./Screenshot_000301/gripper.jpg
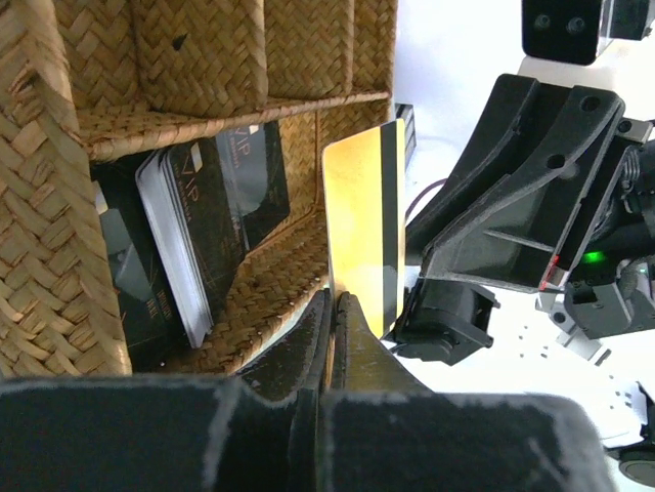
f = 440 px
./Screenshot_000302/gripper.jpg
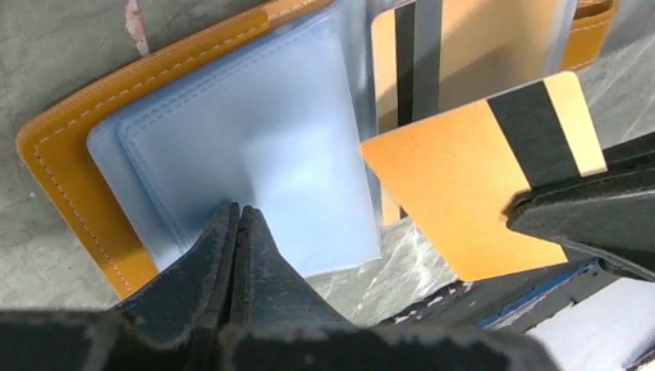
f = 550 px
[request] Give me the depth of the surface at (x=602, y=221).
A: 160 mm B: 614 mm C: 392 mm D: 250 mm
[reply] A
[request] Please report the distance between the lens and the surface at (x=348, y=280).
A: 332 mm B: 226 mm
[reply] B
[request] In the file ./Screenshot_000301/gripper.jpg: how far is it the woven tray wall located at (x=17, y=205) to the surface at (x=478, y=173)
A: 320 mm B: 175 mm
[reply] B
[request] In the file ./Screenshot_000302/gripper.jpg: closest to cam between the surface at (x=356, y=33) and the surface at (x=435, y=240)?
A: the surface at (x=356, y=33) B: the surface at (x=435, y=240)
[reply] A
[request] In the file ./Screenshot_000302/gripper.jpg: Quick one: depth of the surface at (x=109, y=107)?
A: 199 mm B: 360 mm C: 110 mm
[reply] C
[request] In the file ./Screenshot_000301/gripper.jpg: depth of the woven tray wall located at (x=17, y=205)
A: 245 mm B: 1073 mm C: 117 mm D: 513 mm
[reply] C
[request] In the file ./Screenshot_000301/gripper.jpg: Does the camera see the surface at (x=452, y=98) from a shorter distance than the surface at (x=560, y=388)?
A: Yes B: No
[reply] B
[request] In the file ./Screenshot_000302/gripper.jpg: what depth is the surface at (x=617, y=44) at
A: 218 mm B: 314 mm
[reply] A
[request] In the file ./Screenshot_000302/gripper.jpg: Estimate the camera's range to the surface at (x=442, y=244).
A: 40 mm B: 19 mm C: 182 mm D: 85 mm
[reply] C
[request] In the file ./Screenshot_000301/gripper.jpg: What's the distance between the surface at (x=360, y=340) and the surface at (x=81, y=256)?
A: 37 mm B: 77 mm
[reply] B
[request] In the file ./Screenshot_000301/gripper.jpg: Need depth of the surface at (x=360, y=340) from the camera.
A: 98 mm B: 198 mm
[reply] A
